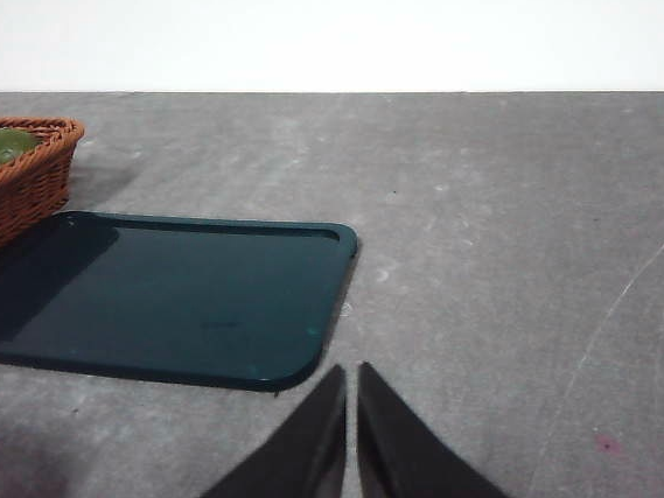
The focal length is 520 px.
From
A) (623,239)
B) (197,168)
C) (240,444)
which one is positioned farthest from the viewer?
(197,168)

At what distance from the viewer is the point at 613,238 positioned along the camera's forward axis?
1.221 feet

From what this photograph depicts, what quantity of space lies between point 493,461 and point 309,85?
23.25 inches

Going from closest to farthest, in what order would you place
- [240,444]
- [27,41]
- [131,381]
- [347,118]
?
[240,444] < [131,381] < [347,118] < [27,41]

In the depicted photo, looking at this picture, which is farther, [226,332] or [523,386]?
[226,332]

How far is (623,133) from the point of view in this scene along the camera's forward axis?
20.82 inches

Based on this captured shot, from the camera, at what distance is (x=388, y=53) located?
0.674m

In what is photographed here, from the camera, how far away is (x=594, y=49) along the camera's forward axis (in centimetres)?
62.1

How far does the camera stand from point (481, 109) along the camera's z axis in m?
0.620

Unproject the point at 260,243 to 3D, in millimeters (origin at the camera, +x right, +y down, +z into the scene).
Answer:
(-54, -4, 398)

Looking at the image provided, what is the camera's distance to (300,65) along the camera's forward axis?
0.708m

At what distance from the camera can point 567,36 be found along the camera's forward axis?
620 millimetres

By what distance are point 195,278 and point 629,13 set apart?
0.567 metres

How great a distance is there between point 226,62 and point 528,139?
419 millimetres

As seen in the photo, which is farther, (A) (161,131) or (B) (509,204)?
(A) (161,131)

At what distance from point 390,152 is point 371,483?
18.07 inches

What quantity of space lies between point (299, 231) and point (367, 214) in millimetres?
61

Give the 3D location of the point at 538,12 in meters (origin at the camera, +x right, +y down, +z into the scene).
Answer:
(0.241, -0.277, 0.613)

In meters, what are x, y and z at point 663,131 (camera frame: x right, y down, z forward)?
(0.334, -0.119, 0.524)

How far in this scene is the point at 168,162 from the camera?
0.551 meters

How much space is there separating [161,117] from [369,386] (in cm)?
64.6

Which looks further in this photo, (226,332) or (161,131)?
(161,131)

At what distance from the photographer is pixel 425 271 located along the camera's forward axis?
35.7cm
